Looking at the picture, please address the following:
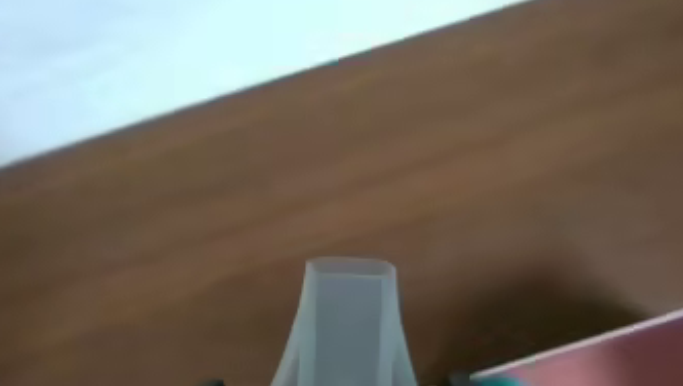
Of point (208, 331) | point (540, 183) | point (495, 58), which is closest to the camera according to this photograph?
point (208, 331)

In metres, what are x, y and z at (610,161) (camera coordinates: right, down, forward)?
(0.210, -0.025, 0.519)

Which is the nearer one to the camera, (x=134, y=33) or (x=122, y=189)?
(x=134, y=33)

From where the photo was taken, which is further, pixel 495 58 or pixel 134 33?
pixel 495 58

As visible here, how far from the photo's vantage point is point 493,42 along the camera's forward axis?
56.4 centimetres

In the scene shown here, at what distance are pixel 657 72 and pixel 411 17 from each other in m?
0.211

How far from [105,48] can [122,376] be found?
0.226 meters

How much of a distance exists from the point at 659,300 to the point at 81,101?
17.45 inches

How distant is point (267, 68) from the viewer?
1.754 ft

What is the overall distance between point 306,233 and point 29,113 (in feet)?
0.721

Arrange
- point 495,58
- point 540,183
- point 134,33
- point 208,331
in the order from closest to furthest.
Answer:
point 134,33
point 208,331
point 540,183
point 495,58

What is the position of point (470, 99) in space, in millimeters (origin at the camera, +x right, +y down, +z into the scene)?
(105, -76, 543)

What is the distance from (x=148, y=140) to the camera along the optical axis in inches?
21.03

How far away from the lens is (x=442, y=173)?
0.518 meters

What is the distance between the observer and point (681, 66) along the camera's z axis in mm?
551

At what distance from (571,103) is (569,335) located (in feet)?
0.617

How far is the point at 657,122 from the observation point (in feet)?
1.745

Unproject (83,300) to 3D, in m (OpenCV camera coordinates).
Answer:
(-0.188, 0.078, 0.486)

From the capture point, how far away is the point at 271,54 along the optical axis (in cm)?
51.9

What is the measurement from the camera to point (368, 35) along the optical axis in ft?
1.779

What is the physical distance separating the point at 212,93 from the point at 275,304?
0.180 m

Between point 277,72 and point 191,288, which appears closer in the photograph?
point 191,288

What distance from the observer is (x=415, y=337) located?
471 mm
